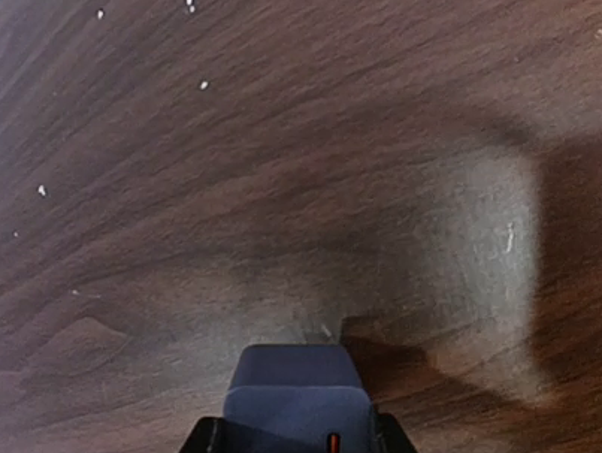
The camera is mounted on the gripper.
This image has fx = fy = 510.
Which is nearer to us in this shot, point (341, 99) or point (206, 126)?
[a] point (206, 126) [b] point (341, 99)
b
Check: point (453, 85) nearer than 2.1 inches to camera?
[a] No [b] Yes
a
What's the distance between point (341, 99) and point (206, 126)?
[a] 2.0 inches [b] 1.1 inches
a
